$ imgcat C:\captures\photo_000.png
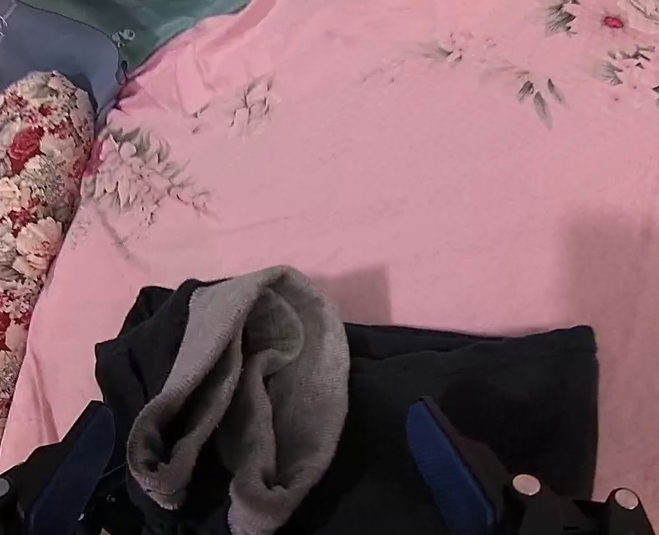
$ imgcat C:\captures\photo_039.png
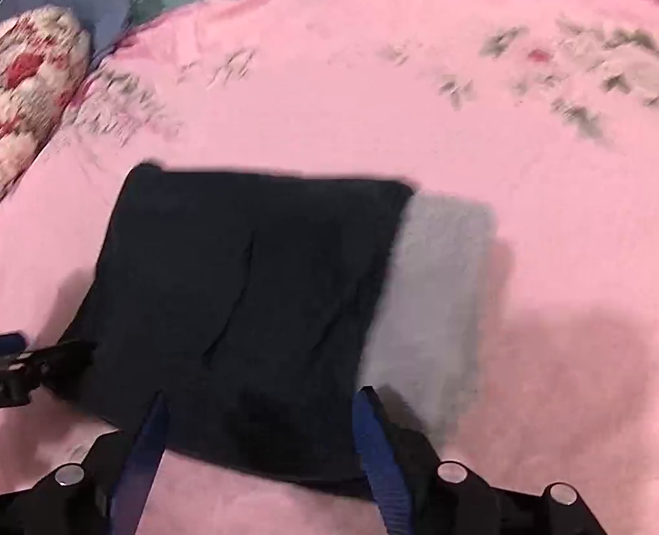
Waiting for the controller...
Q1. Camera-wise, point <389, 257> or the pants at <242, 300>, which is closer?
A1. point <389, 257>

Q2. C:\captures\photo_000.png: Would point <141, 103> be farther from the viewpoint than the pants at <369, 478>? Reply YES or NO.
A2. YES

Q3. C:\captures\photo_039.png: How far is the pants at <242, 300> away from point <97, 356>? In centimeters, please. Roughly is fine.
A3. 10

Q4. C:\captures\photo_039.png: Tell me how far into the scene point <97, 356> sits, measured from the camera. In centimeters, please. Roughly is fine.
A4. 20

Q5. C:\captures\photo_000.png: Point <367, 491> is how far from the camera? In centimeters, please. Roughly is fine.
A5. 13

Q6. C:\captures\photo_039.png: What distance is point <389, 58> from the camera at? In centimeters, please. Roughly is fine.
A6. 33

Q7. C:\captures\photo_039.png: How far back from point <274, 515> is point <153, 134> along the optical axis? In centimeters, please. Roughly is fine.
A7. 22

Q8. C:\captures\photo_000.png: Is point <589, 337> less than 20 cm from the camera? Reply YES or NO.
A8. YES

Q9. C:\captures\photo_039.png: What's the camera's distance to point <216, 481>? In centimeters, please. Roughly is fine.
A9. 17

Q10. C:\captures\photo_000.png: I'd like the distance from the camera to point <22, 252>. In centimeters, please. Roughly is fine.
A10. 41

